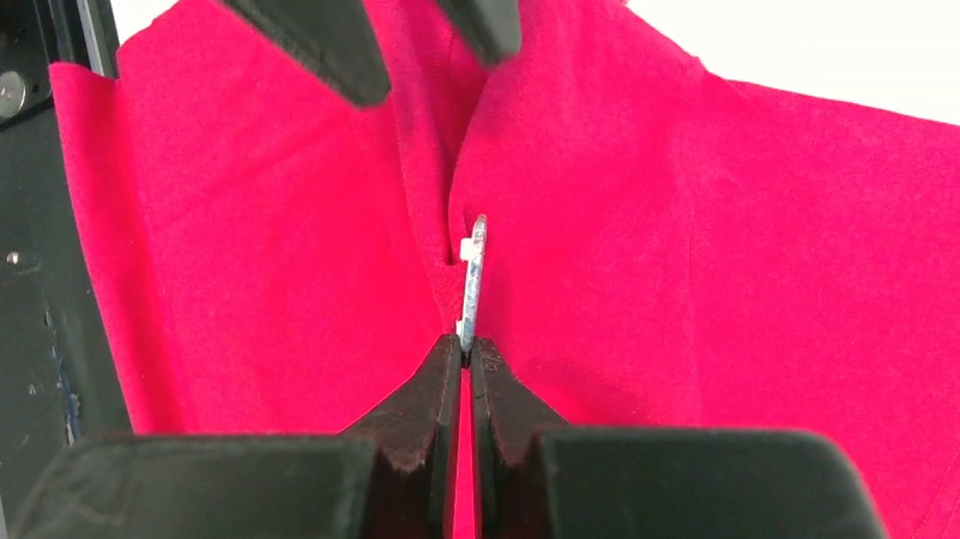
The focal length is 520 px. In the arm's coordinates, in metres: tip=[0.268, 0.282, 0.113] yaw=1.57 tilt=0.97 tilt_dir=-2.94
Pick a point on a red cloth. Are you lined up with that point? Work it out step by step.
Red cloth: at (737, 256)
Where the gripper would land if lowered vertically: (512, 341)
Offset right in the image ≈ 0.093 m
Offset up in the image ≈ 0.036 m
Image right, in the arm's axes = (cos(yaw), sin(yaw)) = (cos(1.57), sin(1.57)) = (0.001, 1.000)
Image up, in the arm's axes = (-sin(yaw), cos(yaw)) = (-1.000, 0.001)
Move = offset right × image right + offset up × image up = 0.093 × (0.001, 1.000) + 0.036 × (-1.000, 0.001) = (-0.036, 0.093) m
Target = tip + move = (0.268, 0.282) + (-0.036, 0.093) = (0.232, 0.375) m
Distance to move = √((-0.036)² + 0.093²) = 0.100 m
Lined up (within 0.02 m)? 0.100 ≥ 0.02, so no
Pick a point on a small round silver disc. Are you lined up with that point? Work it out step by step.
Small round silver disc: at (10, 84)
Where the gripper would land if lowered vertically: (512, 341)
Offset right in the image ≈ -0.337 m
Offset up in the image ≈ 0.161 m
Image right, in the arm's axes = (cos(yaw), sin(yaw)) = (cos(1.57), sin(1.57)) = (0.001, 1.000)
Image up, in the arm's axes = (-sin(yaw), cos(yaw)) = (-1.000, 0.001)
Move = offset right × image right + offset up × image up = -0.337 × (0.001, 1.000) + 0.161 × (-1.000, 0.001) = (-0.161, -0.337) m
Target = tip + move = (0.268, 0.282) + (-0.161, -0.337) = (0.107, -0.055) m
Distance to move = √((-0.161)² + (-0.337)²) = 0.373 m
Lined up (within 0.02 m)? 0.373 ≥ 0.02, so no
